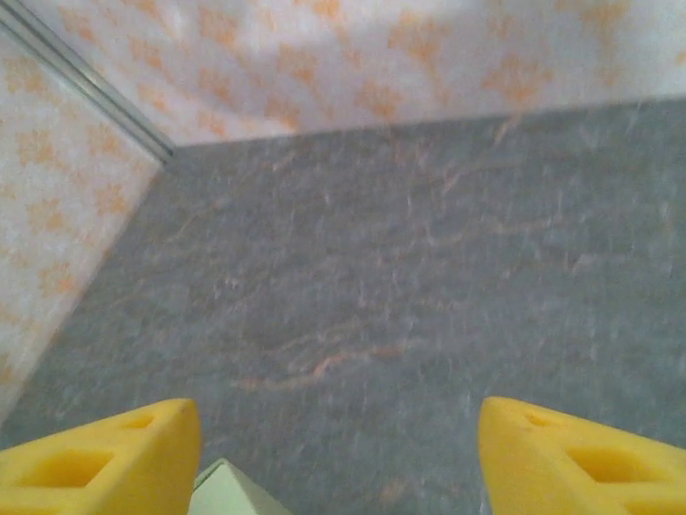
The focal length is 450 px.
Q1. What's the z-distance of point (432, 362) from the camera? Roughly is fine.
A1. 340 millimetres

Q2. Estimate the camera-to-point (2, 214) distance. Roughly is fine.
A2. 590 millimetres

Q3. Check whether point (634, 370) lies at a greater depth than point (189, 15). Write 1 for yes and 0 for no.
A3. 0

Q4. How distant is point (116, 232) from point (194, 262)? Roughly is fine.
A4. 243 millimetres

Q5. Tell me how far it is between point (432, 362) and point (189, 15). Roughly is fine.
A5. 429 millimetres

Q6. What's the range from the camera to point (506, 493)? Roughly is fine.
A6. 82 millimetres

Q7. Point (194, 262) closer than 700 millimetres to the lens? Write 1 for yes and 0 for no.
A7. 1

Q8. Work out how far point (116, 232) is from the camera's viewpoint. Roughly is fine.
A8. 712 millimetres

